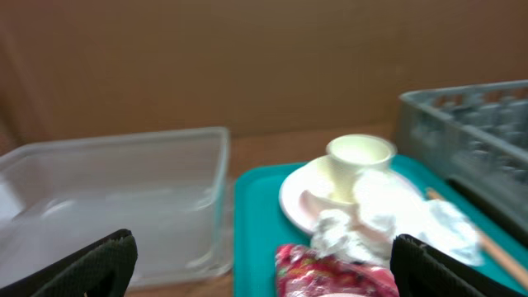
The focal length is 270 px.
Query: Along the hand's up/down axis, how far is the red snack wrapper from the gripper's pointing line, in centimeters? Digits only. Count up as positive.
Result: -14.4
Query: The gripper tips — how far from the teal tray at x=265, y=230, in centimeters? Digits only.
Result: 26.2
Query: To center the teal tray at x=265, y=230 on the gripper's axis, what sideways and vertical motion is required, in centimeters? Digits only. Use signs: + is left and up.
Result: -0.1, -17.5
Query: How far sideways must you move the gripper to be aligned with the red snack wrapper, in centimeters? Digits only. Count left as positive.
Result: -4.5
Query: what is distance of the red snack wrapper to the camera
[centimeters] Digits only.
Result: 24.8
